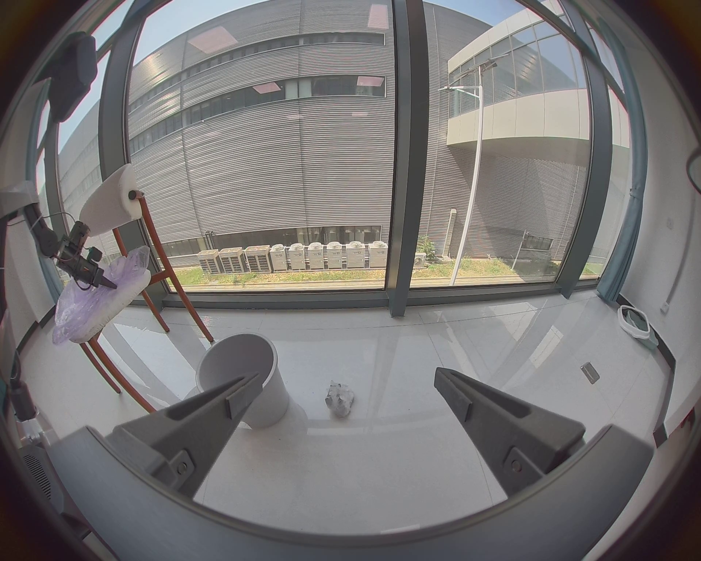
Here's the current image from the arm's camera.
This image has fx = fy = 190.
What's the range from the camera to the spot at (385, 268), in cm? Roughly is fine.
Roughly 95 cm from the viewpoint.
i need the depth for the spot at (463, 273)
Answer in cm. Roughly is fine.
97 cm.
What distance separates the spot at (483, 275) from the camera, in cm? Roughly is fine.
Looks like 99 cm.
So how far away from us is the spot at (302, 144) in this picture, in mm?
Its depth is about 638 mm.
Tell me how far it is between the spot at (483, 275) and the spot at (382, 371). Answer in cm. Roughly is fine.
It comes to 84 cm.
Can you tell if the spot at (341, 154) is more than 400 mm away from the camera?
yep
